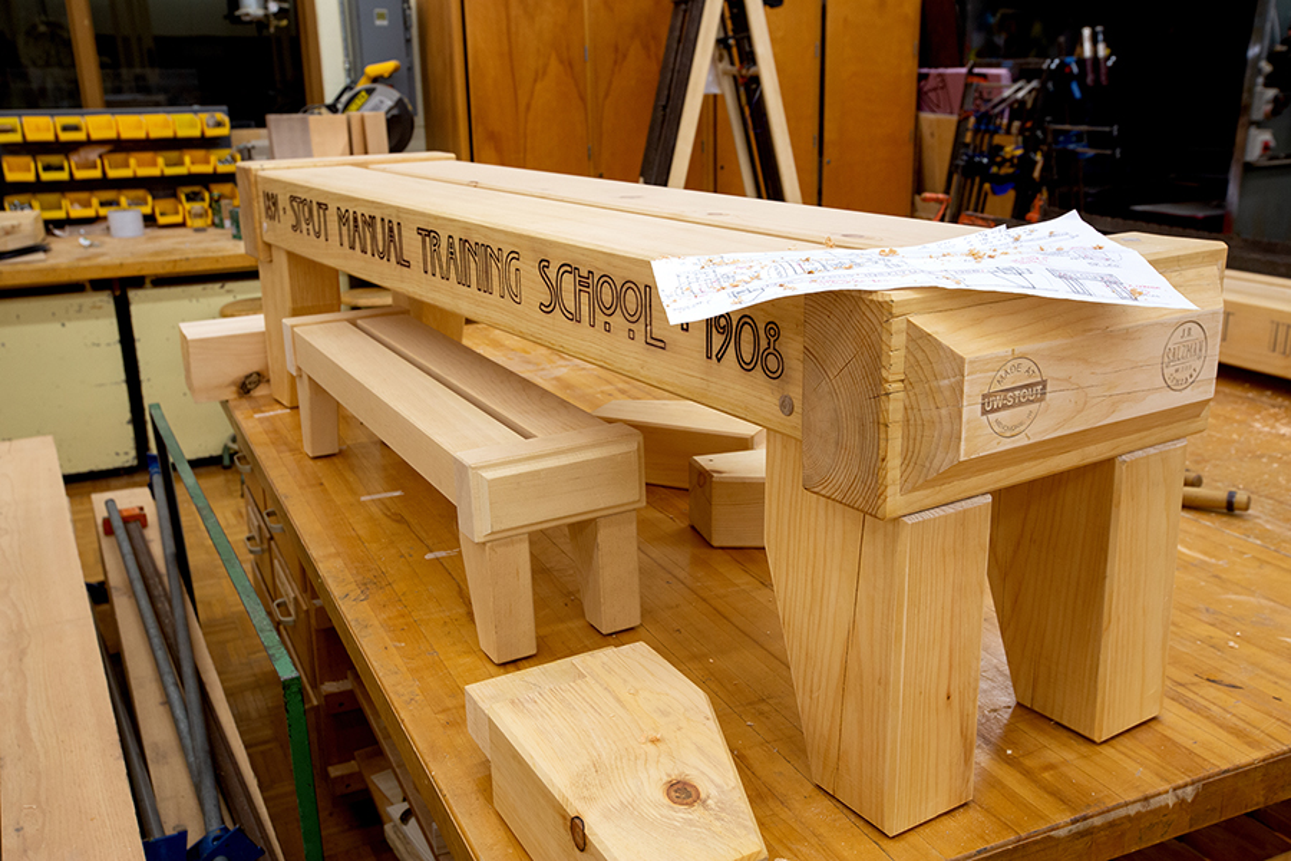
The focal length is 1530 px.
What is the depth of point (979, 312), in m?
1.25
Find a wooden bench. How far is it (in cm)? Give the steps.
Location: (485, 461)
Edges: (304, 317), (640, 601)
Size in pixels = √((640 - 304)² + (601 - 317)²) = 440 px
Actual size ≈ 50.4 cm
Distance = focal length · actual size / size in pixels = 1530 · 50.4 / 440 = 175.3 cm
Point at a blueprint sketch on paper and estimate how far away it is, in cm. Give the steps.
Location: (923, 267)
Edges: (656, 280), (1189, 302)
Size in pixels = √((1189 - 656)² + (302 - 280)²) = 533 px
Actual size ≈ 45.3 cm
Distance = focal length · actual size / size in pixels = 1530 · 45.3 / 533 = 130.0 cm
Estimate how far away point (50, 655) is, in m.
2.35
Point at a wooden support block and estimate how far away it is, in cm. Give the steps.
Location: (881, 643)
Edges: (795, 439), (921, 821)
Size in pixels = √((921 - 795)² + (821 - 439)²) = 402 px
Actual size ≈ 35.6 cm
Distance = focal length · actual size / size in pixels = 1530 · 35.6 / 402 = 135.5 cm
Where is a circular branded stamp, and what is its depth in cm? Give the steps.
Location: (1014, 396)
Edges: (997, 434), (1032, 360)
Size in pixels = √((1032 - 997)² + (434 - 360)²) = 82 px
Actual size ≈ 6.7 cm
Distance = focal length · actual size / size in pixels = 1530 · 6.7 / 82 = 125.0 cm
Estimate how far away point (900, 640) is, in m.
1.31
